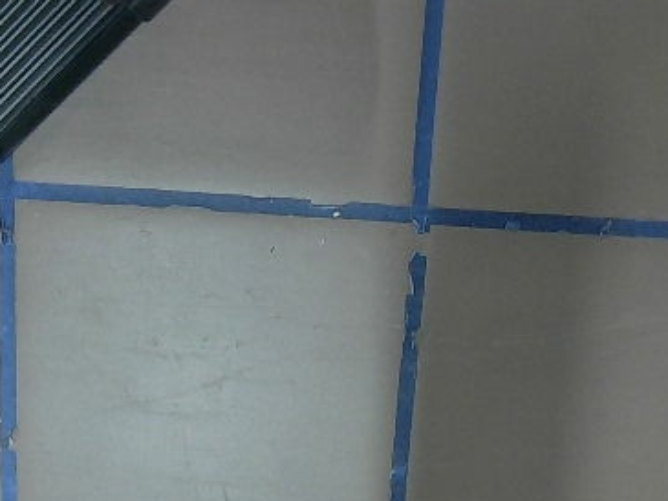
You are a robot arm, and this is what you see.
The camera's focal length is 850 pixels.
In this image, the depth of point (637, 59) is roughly 0.475 m.
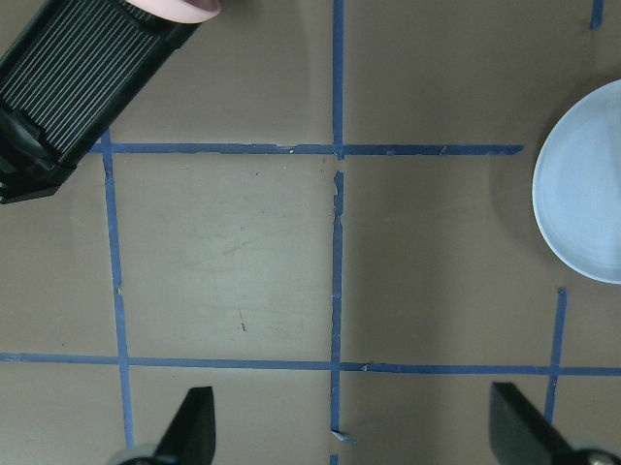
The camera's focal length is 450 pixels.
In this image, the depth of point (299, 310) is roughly 0.490 m.
